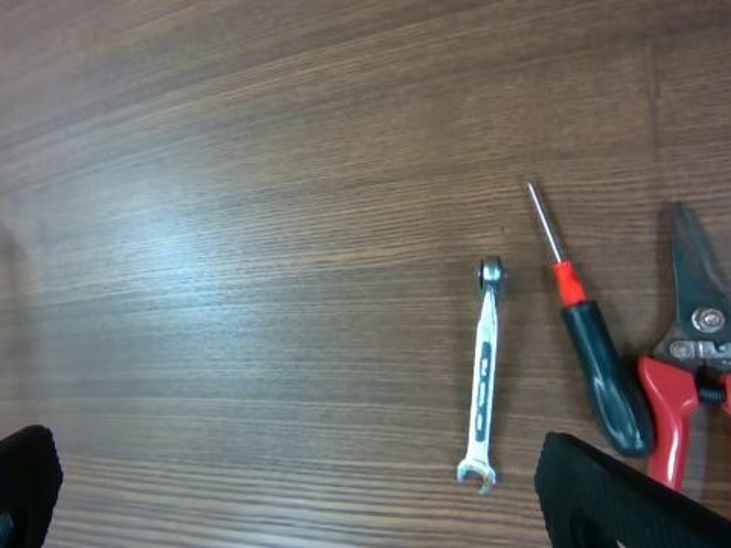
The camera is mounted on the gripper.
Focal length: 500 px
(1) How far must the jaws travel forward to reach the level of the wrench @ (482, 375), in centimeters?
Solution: It's 14.6 centimeters.
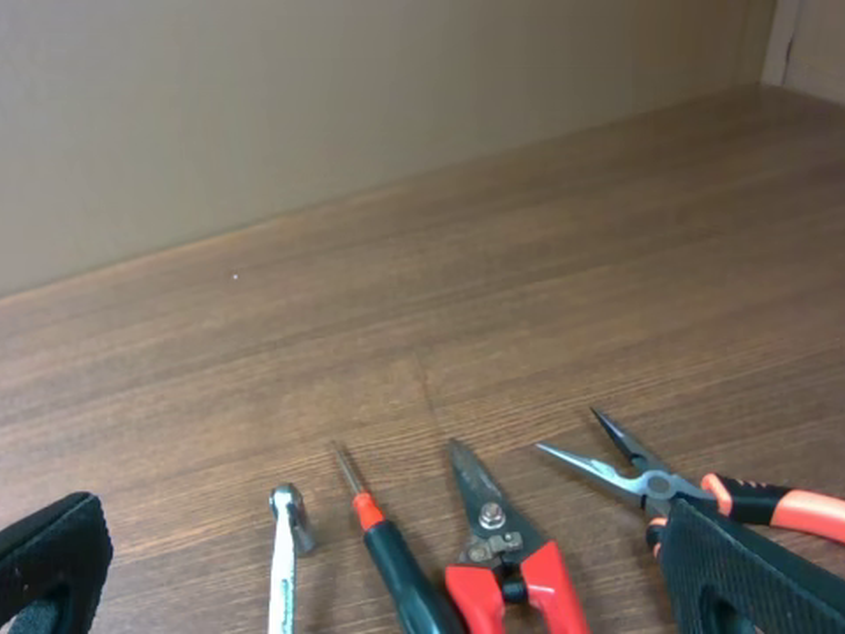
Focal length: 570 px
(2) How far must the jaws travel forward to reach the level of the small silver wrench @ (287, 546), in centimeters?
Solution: It's 12.4 centimeters.
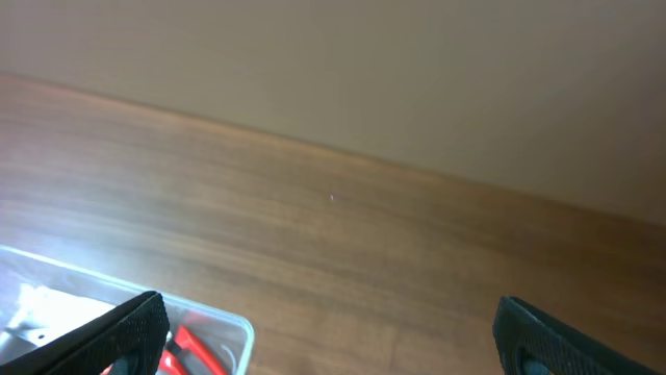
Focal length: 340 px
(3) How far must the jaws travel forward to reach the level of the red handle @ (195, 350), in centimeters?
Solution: It's 22.0 centimeters.
